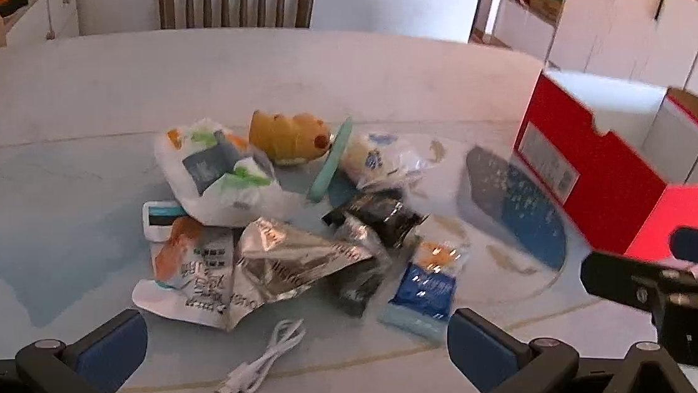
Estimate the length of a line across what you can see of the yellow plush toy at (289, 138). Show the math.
Physical size ≈ 4.4 cm
Edges: (288, 165), (290, 117)
Size in pixels = sqrt((290 - 288)^2 + (165 - 117)^2) = 48 px
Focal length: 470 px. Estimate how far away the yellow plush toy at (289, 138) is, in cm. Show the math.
Depth = focal length * physical size / size in pixels = 470 * 4.4 / 48 = 43.1 cm
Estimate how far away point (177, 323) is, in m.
0.306
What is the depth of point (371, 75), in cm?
64.1
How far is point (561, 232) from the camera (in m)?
0.420
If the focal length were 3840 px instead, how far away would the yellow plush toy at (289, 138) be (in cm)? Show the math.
Depth = focal length * physical size / size in pixels = 3840 * 4.4 / 48 = 352.0 cm
